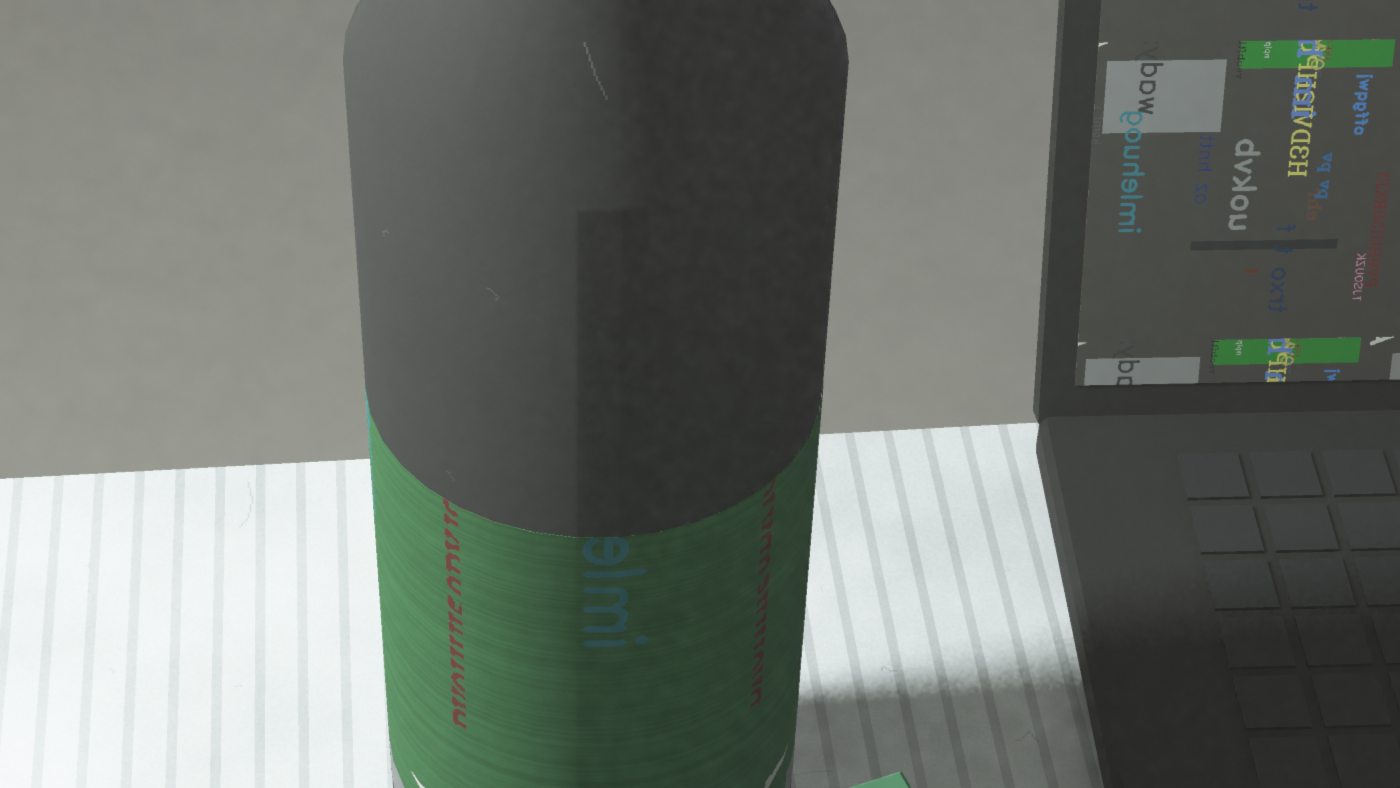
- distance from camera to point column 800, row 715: 70.0 centimetres
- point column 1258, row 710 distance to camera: 68.7 centimetres
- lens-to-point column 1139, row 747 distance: 67.9 centimetres
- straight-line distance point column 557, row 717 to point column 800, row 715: 14.8 centimetres
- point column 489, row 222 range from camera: 48.0 centimetres
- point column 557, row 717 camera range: 56.2 centimetres
